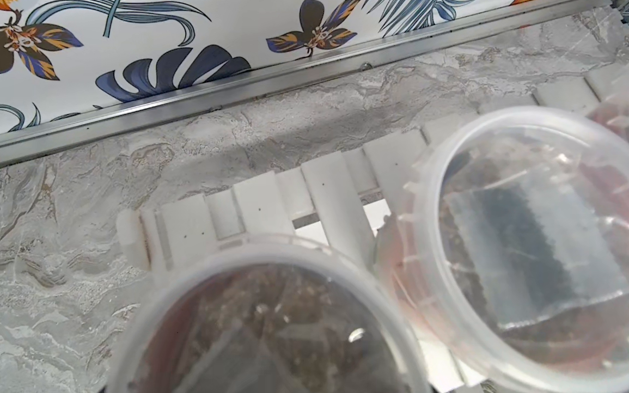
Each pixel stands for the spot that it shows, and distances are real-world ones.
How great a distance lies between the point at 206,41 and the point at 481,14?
1.384 ft

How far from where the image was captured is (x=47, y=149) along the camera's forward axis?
1.378ft

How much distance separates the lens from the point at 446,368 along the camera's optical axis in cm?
14.9

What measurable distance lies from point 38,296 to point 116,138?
19.3 cm

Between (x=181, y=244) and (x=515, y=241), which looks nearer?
(x=515, y=241)

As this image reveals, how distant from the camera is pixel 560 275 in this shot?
10.1 centimetres

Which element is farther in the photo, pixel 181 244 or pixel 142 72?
pixel 142 72

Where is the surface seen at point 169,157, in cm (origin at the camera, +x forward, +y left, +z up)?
(43.9, 18.4, 4.6)

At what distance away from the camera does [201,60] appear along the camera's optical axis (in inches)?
17.85

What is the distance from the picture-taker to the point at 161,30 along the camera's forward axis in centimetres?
38.9

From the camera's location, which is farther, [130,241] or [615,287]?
[130,241]

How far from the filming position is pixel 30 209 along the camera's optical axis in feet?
1.291

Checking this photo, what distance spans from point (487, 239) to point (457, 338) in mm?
26

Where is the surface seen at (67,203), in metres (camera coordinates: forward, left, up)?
(0.403, 0.297, -0.007)

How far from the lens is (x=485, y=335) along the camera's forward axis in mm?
89

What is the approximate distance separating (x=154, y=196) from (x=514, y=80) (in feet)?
1.674

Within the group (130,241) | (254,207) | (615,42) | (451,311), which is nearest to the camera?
(451,311)

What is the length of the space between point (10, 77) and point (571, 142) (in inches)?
19.29

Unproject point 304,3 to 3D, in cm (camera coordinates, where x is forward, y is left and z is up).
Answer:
(44.0, 1.6, 21.7)

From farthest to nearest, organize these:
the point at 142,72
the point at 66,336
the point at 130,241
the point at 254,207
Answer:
1. the point at 142,72
2. the point at 66,336
3. the point at 254,207
4. the point at 130,241

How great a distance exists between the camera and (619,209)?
0.352 ft

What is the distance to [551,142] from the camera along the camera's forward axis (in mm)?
110

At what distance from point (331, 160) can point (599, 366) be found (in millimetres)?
108
